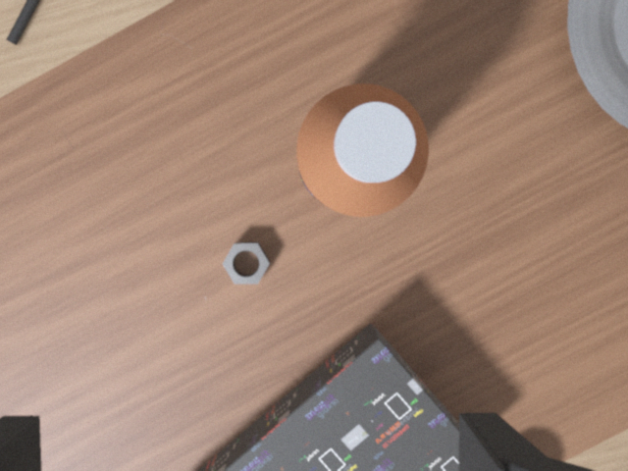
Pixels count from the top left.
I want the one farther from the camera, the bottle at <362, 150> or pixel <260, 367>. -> I think pixel <260, 367>.
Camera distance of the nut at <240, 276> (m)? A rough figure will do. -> Around 0.39 m.
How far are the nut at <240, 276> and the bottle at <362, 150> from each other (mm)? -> Around 177 mm.
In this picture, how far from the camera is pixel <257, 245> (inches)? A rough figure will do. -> Roughly 15 in.
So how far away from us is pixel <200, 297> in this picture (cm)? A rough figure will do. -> Estimated at 40 cm.
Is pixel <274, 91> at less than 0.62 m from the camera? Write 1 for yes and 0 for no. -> 1
